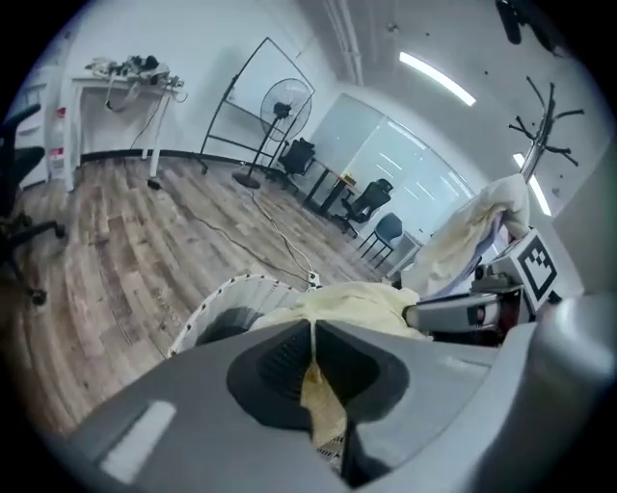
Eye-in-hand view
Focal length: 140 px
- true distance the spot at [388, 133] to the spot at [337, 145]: 1.05 meters
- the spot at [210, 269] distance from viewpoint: 0.67 meters
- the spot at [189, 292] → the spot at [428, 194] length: 3.58 meters
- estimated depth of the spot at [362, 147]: 2.44 meters
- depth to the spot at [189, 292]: 0.53 meters
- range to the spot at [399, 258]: 2.79 meters
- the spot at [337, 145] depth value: 2.58 meters
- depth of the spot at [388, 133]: 2.16 meters
